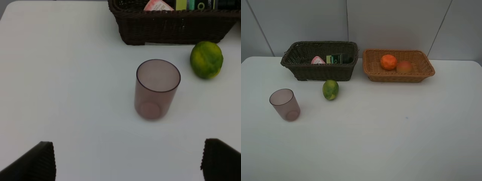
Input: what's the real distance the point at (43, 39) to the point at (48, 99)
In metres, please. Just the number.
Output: 0.176
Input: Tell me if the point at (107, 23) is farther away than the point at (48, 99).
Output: yes
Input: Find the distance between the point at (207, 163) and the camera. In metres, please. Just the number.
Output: 0.116
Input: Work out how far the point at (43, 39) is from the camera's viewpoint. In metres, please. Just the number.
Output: 0.537
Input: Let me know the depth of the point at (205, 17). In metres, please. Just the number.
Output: 0.447
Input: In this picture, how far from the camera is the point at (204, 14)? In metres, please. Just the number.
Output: 0.437
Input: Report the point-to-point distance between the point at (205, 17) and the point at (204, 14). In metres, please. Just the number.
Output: 0.011
